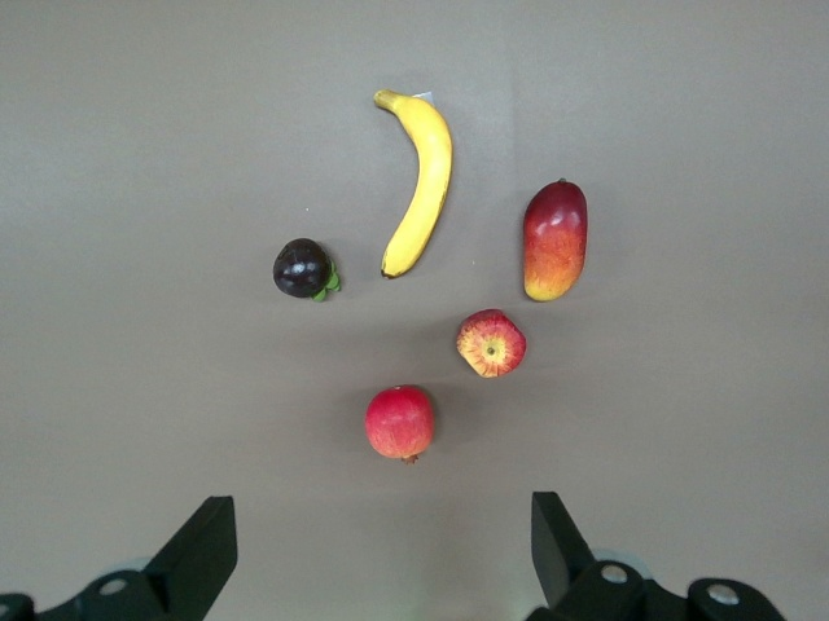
Question: After rotating the picture half a turn, is the apple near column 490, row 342 on the left or right of the dark round fruit near column 303, row 264?
Answer: left

Question: Seen from the camera, which direction should I sweep my arm to get from the red-and-yellow mango-like fruit near column 557, row 210 over to the banana: right or left?
Answer: left

Question: If a tool must reach the dark round fruit near column 303, row 264 from the side facing the apple, is that right or left, from the camera's view?
Answer: right

Question: To widen the gap between the banana and the red-and-yellow mango-like fruit near column 557, row 210 by moving only the banana, should it be shoved right or left in the image?
Answer: left

